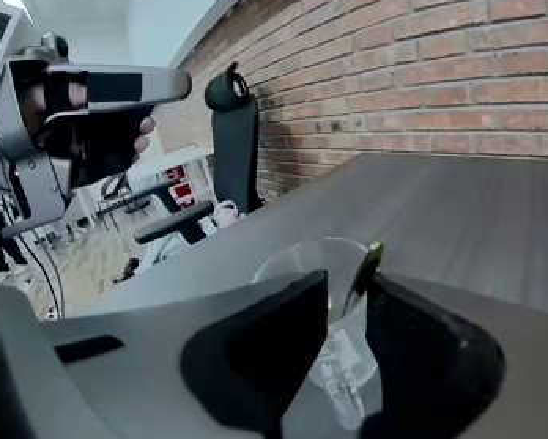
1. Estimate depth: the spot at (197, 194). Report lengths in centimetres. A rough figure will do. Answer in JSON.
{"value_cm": 170}
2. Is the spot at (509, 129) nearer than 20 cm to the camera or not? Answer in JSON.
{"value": false}
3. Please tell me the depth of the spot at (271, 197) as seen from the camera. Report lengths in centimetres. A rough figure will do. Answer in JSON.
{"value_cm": 131}
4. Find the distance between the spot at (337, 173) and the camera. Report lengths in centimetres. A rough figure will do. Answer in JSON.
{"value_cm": 56}
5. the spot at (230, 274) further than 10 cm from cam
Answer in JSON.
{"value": true}
